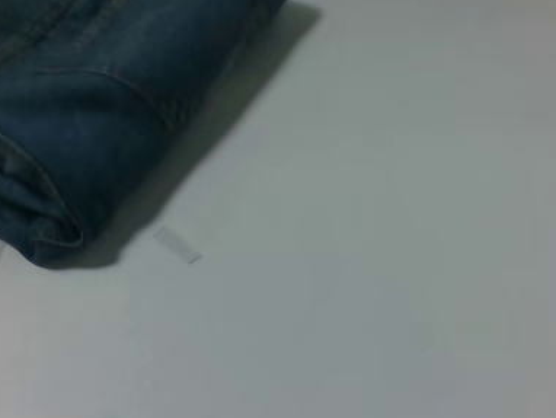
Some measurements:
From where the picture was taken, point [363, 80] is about 21.3 inches away.
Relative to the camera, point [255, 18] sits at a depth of 21.3 inches.
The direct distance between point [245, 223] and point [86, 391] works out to 4.7 inches.
